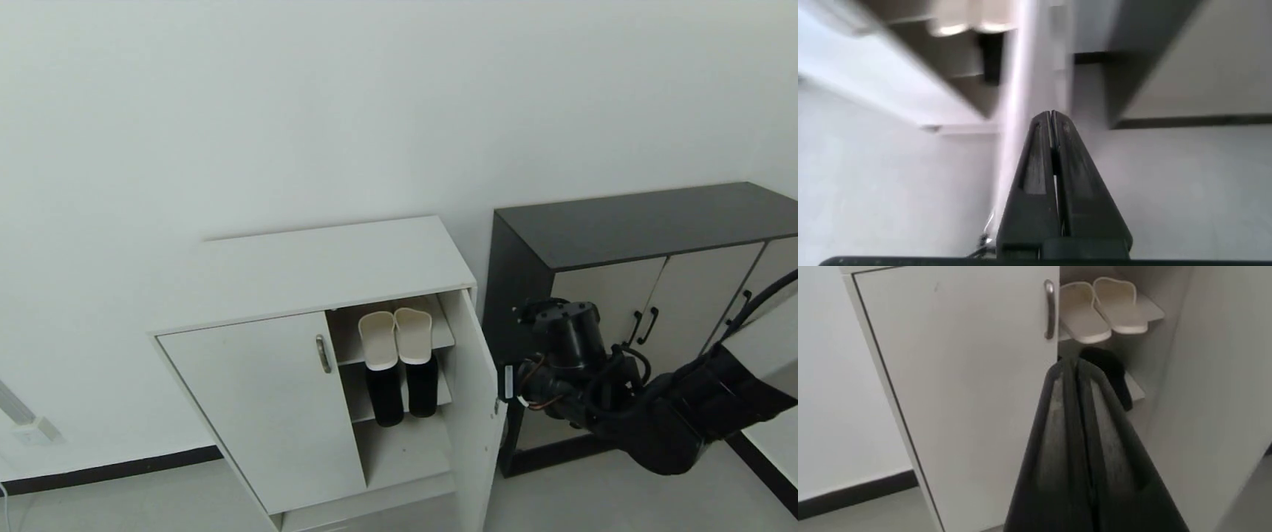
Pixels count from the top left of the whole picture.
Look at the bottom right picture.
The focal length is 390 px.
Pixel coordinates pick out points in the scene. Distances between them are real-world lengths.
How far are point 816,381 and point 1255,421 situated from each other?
76.6 cm

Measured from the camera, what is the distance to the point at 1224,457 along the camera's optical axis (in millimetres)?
643

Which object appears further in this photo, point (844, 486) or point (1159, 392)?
point (844, 486)

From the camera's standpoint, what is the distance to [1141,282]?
734 mm

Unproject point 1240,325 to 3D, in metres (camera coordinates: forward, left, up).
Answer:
(0.533, -0.283, 0.102)

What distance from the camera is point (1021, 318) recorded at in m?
0.504

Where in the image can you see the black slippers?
(1113, 369)

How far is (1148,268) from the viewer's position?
0.701 m

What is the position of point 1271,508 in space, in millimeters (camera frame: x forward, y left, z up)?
(1022, -620, -288)

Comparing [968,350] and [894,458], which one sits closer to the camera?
[968,350]

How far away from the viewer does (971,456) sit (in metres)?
0.643

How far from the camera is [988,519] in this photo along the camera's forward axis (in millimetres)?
790

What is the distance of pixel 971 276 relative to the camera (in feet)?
1.443

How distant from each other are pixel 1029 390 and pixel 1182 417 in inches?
12.12

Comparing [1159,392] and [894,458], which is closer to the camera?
[1159,392]

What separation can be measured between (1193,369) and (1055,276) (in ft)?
1.037

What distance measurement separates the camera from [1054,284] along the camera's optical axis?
0.481 m

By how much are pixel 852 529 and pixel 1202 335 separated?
885 millimetres
